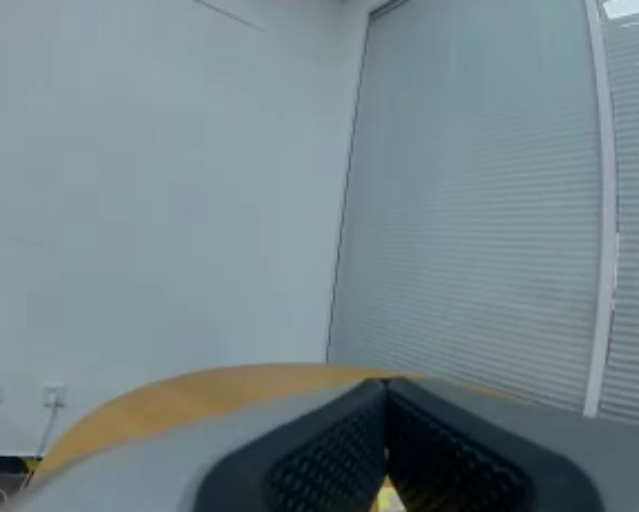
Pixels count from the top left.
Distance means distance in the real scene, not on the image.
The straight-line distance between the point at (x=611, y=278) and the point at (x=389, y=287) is 77.9 centimetres.
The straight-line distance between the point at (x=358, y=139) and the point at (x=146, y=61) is 103.4 centimetres.
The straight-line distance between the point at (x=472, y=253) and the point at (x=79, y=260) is 145.3 centimetres.
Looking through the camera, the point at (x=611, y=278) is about 63.8 centimetres away.
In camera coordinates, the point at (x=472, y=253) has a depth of 99.4 centimetres.
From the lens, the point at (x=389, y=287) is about 128.4 centimetres away.
